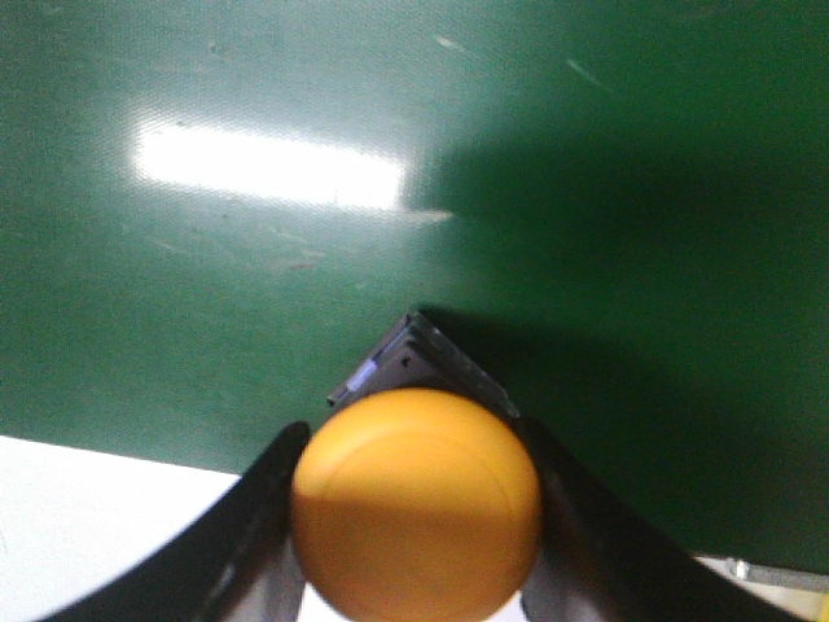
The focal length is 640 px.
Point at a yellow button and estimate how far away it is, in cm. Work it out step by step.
Position in the image: (416, 504)
Edge pixels: (293, 505), (540, 505)
Span in the image = 540 - 293 = 247 px
True span ≈ 3.5 cm
Depth = focal length * true span / span in the image = 640 * 3.5 / 247 = 9.1 cm
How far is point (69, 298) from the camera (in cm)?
17.7
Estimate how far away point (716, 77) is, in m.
0.152
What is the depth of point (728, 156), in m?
0.154
